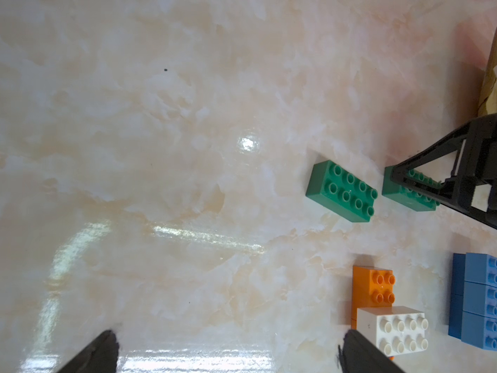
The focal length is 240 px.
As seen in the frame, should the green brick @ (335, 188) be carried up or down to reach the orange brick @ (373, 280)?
Down
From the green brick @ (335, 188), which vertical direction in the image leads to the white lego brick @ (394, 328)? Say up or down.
Down
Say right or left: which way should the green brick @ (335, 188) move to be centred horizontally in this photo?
Left
